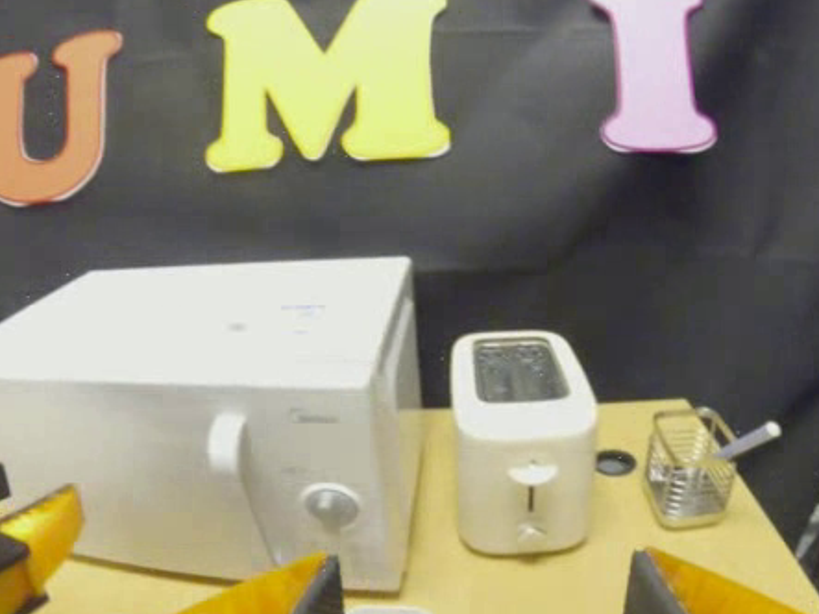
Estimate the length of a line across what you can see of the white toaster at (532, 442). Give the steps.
Real span ≈ 11.5 cm
Edge pixels: (457, 442), (594, 442)
Span in pixels = 594 − 457 = 137 px
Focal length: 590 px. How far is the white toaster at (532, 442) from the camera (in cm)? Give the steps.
Distance = focal length × real span ÷ span in pixels = 590 × 11.5 ÷ 137 = 49.5 cm
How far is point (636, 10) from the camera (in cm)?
70.4
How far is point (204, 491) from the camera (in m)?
0.413
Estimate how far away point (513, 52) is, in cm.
75.4
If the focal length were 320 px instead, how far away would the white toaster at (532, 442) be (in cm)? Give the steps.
Distance = focal length × real span ÷ span in pixels = 320 × 11.5 ÷ 137 = 26.9 cm
